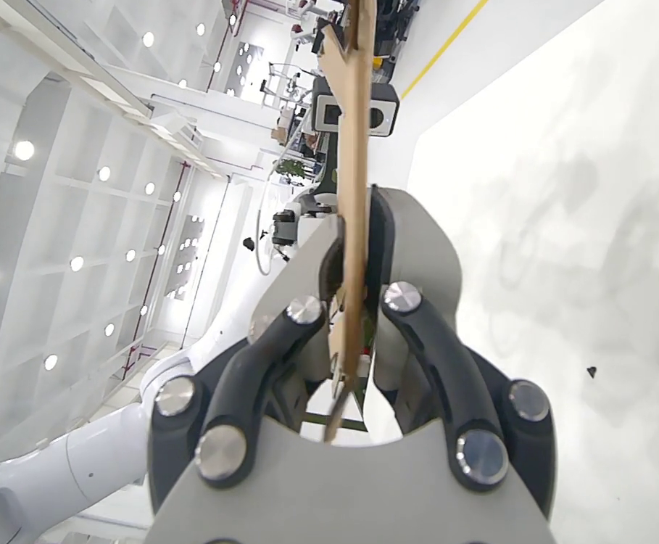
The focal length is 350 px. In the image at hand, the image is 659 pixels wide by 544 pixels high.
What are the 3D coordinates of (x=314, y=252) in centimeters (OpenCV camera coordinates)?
(-0.5, -0.6, 10.5)

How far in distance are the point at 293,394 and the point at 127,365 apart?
293.41 inches

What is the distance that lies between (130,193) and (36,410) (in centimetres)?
328.0

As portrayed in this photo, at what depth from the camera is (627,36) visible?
0.704 ft

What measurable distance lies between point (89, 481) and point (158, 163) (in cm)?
689.4

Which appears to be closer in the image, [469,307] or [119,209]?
[469,307]

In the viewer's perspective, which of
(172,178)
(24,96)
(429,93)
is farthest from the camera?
(172,178)

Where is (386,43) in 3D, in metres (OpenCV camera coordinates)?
(0.530, -2.243, 3.020)

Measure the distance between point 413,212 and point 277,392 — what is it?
6.3 cm

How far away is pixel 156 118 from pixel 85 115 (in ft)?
2.83

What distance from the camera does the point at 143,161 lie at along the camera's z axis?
5922 millimetres

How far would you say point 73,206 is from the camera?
4783 millimetres

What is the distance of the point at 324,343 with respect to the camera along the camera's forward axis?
9.1 cm

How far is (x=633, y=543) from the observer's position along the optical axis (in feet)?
0.62

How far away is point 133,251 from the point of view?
6280 mm

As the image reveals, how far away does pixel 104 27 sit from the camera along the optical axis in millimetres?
4013

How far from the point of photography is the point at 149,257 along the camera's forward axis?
21.941ft

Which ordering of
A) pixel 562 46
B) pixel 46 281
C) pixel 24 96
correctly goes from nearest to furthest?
1. pixel 562 46
2. pixel 24 96
3. pixel 46 281

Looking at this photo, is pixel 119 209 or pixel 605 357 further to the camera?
pixel 119 209

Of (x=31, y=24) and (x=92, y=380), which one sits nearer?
(x=31, y=24)

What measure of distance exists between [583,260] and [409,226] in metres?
0.23

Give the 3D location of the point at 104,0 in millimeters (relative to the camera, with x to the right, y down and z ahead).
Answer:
(-2771, -3225, 3772)

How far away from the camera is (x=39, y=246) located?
14.545 ft
